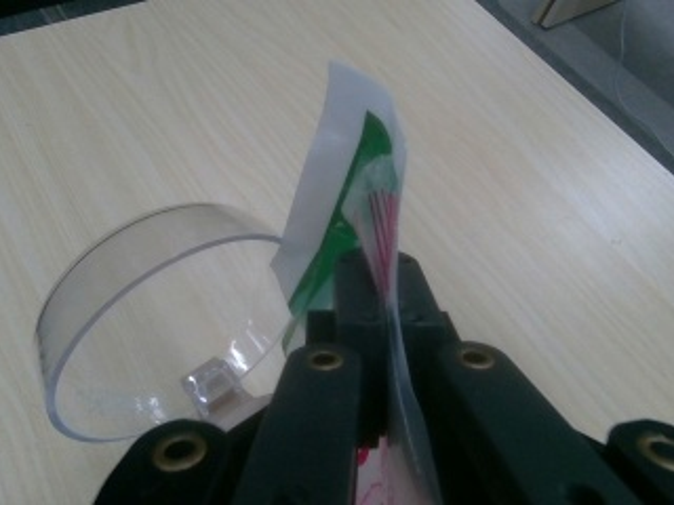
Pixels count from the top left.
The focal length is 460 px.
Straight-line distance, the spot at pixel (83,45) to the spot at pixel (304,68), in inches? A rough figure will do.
Around 7 inches.

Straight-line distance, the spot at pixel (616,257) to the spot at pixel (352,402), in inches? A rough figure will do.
Around 14 inches.

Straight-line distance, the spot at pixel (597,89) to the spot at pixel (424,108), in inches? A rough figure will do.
Around 54 inches.

